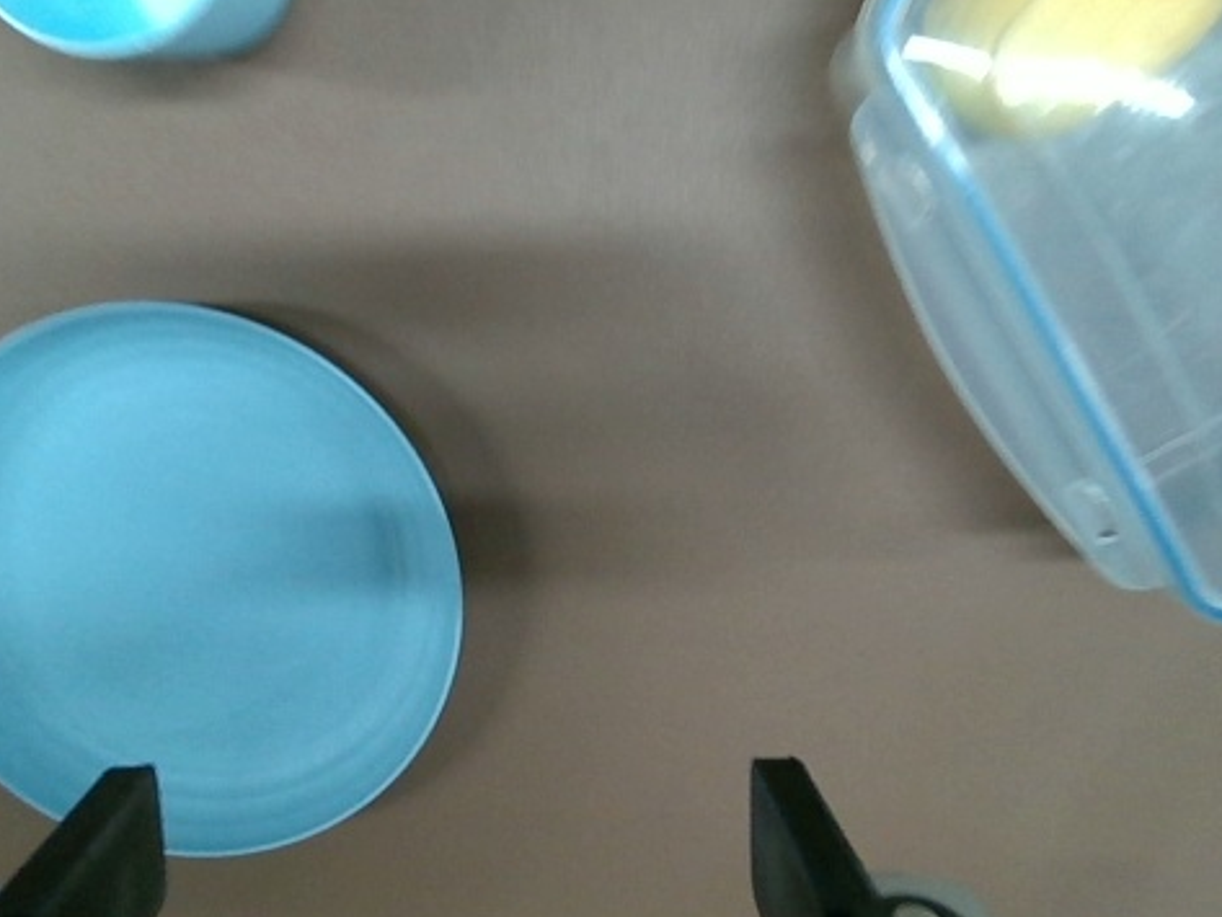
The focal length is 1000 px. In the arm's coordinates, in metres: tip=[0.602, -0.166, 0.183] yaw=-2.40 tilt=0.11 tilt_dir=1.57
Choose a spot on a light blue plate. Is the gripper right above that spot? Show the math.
Light blue plate: at (171, 548)
Where the gripper would land: (527, 478)
Error right in the image: about -0.126 m
Error up in the image: about -0.025 m
Image right, in the arm's axes = (cos(yaw), sin(yaw)) = (cos(-2.40), sin(-2.40)) = (-0.737, -0.675)
Image up, in the arm's axes = (-sin(yaw), cos(yaw)) = (0.675, -0.737)
Move = error right * image right + error up * image up = -0.126 * (-0.737, -0.675) + (-0.025) * (0.675, -0.737) = (0.076, 0.103) m
New position = tip + move = (0.602, -0.166) + (0.076, 0.103) = (0.678, -0.063) m
Length of the move = sqrt(0.076^2 + 0.103^2) = 0.128 m
Lined up (within 0.02 m)? 0.128 >= 0.02, so no
